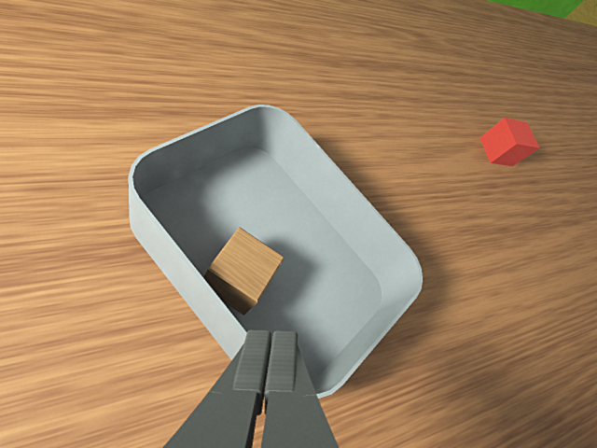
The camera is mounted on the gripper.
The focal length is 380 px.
Tell me the distance between the camera and the block at 242,271. I need it in inches. Format: JSON
Answer:
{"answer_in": 9.8}
quick check: the spot at 216,182 or the cube at 508,142 closer to cam? Format: JSON
Answer:
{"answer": "spot at 216,182"}
Let me know the depth of the bin at 290,212. I need it in inches. Format: JSON
Answer:
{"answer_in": 13.0}
how far between the cube at 508,142 and the block at 242,271
I need it in inches. Format: JSON
Answer:
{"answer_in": 14.8}
I need the actual distance from the bin at 290,212 to the spot at 103,423, not the on-screen one. I need it in inches. Format: JSON
Answer:
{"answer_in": 7.8}
Distance from camera to the spot at 103,423: does it exceed 11 in? Format: JSON
Answer:
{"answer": false}
Compute the depth of the spot at 72,333 in camera coordinates. I need it in inches. Format: JSON
Answer:
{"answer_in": 9.3}
